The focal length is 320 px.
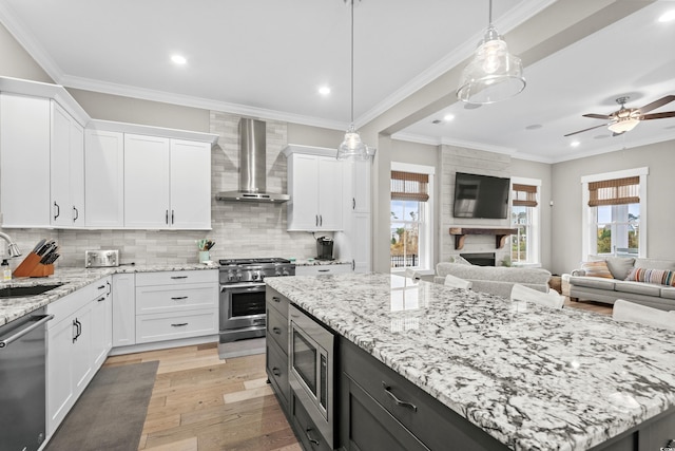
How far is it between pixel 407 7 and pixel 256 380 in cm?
329

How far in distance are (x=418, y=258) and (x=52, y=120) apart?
5478 millimetres

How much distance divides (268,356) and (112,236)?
99.6 inches

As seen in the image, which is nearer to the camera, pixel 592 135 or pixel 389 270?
pixel 389 270

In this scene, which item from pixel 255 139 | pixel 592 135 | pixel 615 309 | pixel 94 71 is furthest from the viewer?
pixel 592 135

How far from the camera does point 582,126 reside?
5414 millimetres

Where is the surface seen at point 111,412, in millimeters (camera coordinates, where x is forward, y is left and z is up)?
(2303, 1609, -1328)

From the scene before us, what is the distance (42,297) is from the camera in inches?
74.0

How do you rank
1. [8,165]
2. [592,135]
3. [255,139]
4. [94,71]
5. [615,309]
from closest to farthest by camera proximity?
[615,309] < [8,165] < [94,71] < [255,139] < [592,135]

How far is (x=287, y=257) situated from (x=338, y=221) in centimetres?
91

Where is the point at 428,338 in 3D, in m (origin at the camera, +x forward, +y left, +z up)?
(1.14, -0.32, -0.40)

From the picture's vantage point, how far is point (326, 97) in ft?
13.7

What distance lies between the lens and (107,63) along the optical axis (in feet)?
10.9

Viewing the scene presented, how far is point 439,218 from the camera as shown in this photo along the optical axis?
620cm

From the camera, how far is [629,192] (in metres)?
6.38

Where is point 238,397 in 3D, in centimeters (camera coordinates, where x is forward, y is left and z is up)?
(252, 77, -134)

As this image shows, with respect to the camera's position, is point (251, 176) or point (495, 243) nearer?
point (251, 176)

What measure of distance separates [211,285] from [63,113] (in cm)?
212

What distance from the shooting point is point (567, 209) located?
292 inches

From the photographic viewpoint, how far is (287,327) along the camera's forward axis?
6.76ft

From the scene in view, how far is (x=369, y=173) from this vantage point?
4652 millimetres

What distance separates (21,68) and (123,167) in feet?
3.65

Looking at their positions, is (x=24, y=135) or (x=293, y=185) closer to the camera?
(x=24, y=135)
